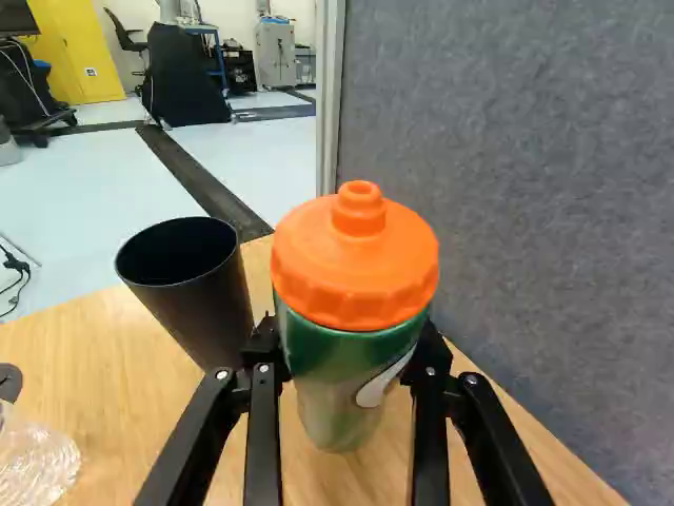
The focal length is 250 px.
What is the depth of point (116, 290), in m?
0.37
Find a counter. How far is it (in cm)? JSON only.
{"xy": [116, 381], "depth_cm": 28.1}
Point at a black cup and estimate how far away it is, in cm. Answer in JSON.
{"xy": [195, 299], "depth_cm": 19.5}
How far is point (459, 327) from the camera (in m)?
0.36
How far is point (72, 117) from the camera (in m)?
3.00
